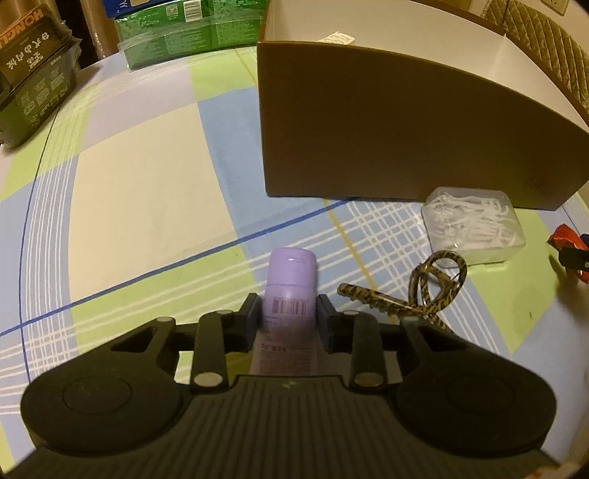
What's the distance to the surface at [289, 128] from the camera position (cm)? 14.4 cm from the camera.
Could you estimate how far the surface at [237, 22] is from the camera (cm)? 28.8 cm.
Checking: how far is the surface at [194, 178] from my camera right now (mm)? That's 214 mm.
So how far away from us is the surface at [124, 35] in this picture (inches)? That's 9.9 in.
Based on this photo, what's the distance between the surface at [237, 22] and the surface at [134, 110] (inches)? It comes to 7.2 in.
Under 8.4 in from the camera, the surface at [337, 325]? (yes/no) yes
